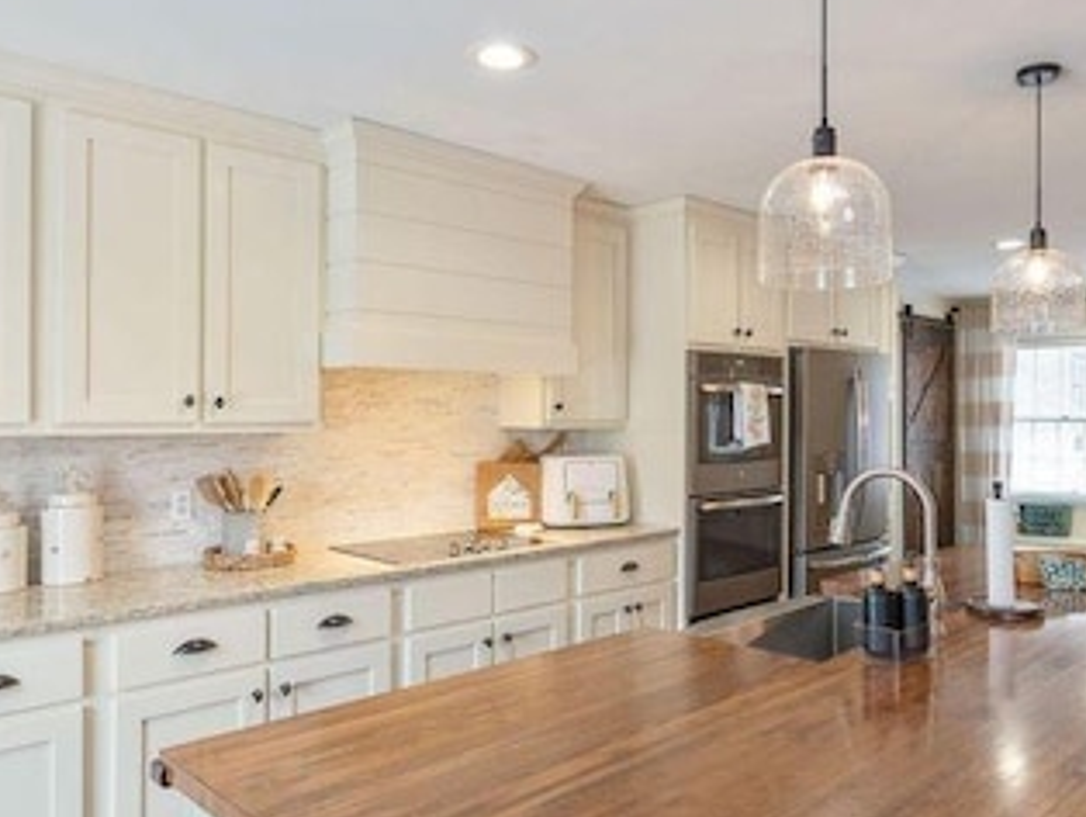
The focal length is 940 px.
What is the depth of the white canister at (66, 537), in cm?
267.4
